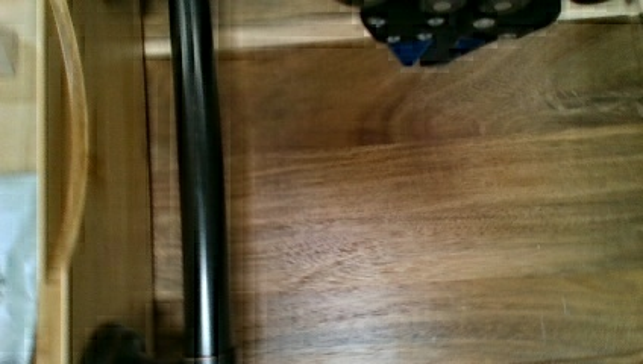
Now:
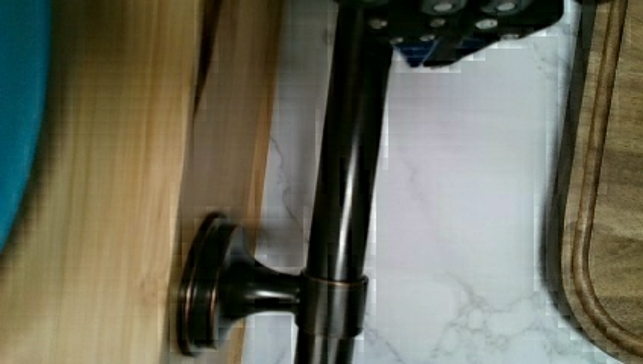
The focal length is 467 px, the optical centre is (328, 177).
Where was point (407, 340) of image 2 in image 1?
out of view
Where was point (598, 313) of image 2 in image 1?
out of view
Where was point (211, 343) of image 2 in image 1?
out of view
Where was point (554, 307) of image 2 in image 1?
out of view
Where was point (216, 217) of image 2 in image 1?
on the gripper
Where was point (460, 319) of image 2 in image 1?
out of view
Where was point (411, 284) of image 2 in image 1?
out of view
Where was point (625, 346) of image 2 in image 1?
out of view
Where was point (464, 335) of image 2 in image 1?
out of view
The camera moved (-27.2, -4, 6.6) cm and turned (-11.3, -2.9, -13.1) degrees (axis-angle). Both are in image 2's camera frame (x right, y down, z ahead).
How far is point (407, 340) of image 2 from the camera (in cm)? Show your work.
Same point in image 1: out of view, so can't triangulate
Depth by eye ≈ 25.3 cm
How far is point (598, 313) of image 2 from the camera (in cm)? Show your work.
Same point in image 1: out of view, so can't triangulate
Depth by eye ≈ 23.4 cm
